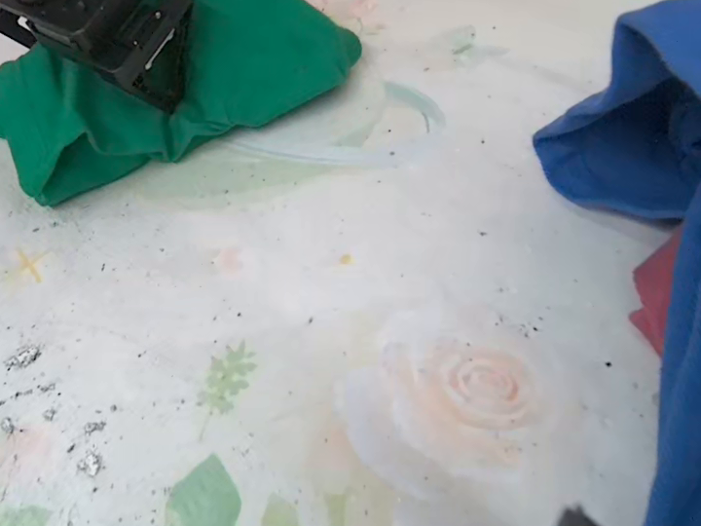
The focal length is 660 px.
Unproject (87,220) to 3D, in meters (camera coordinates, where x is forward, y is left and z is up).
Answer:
(0.359, 0.154, 0.022)

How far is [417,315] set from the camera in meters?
0.318

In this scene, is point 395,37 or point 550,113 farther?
point 395,37

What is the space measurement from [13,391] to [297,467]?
13.9 cm

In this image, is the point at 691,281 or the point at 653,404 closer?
the point at 691,281

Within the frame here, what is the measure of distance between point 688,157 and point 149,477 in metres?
0.266

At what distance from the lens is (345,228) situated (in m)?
0.351

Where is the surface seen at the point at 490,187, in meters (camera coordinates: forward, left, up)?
(0.363, -0.069, 0.039)

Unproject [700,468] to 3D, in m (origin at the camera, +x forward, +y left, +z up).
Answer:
(0.244, -0.107, -0.058)

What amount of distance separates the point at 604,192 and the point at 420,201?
0.085 m

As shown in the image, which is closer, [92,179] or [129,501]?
[129,501]

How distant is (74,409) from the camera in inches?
11.40

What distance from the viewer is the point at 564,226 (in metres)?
0.345

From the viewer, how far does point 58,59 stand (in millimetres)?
345

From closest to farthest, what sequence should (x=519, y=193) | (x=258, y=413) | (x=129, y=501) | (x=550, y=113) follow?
(x=129, y=501) → (x=258, y=413) → (x=519, y=193) → (x=550, y=113)

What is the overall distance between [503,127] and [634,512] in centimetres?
19.7

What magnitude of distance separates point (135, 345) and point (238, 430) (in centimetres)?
6.6

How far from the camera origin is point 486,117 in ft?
1.296

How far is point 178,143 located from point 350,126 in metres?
0.105

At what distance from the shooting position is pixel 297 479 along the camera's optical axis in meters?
0.272

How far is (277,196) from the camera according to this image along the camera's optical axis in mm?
365

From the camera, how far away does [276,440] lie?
281mm

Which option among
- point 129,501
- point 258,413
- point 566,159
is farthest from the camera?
point 566,159
